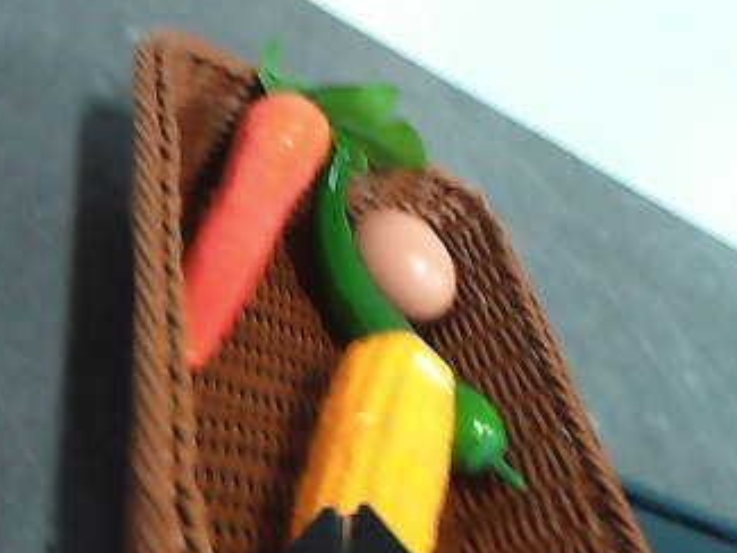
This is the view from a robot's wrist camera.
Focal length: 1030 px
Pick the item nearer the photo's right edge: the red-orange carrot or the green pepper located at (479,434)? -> the green pepper
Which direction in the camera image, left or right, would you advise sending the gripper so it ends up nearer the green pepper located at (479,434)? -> right
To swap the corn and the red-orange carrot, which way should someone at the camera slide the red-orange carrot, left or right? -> right
